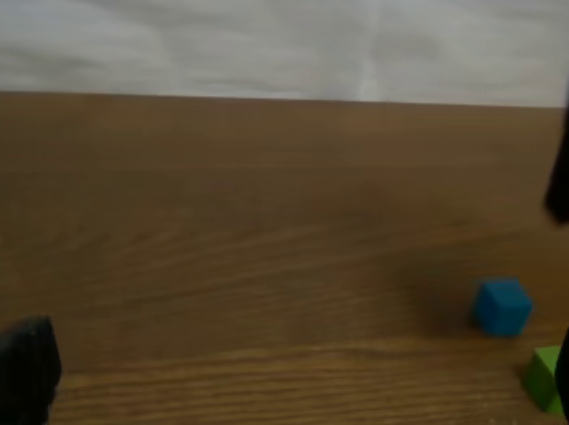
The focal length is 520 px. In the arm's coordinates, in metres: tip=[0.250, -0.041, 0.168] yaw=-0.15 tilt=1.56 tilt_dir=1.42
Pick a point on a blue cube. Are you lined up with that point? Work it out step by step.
Blue cube: at (503, 306)
Spot straight below the gripper: below the picture
Gap right in the picture ≈ 0.140 m
Gap up in the picture ≈ 0.198 m
Picture right, in the arm's axes = (cos(yaw), sin(yaw)) = (cos(-0.15), sin(-0.15)) = (0.989, -0.149)
Picture up, in the arm's axes = (-sin(yaw), cos(yaw)) = (0.149, 0.989)
Move = gap right · picture right + gap up · picture up = 0.140 · (0.989, -0.149) + 0.198 · (0.149, 0.989) = (0.168, 0.175) m
Goal = tip + move = (0.250, -0.041) + (0.168, 0.175) = (0.418, 0.134) m
Distance to move = √(0.168² + 0.175²) = 0.243 m
Lined up (within 0.02 m)? 0.243 ≥ 0.02, so no
